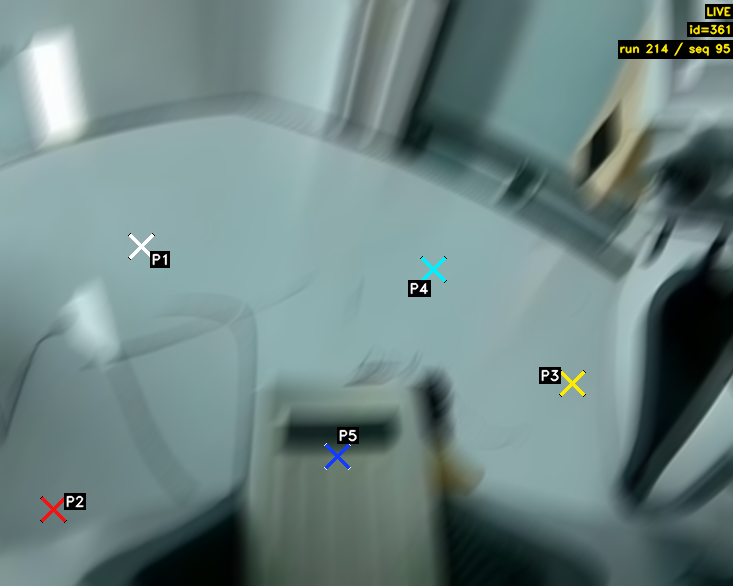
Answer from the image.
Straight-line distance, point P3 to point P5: 8 inches.
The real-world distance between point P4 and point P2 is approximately 11 inches.
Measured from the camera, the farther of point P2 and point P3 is point P3.
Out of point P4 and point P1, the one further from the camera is point P4.
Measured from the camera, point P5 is 3 inches away.
